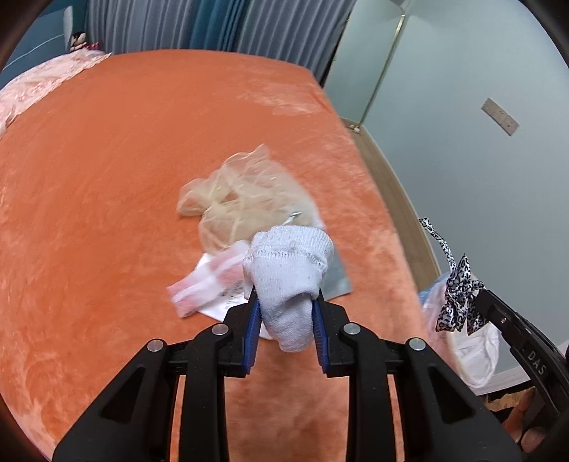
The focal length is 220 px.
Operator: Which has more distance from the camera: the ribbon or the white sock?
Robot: ribbon
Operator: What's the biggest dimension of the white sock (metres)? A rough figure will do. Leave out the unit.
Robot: 0.06
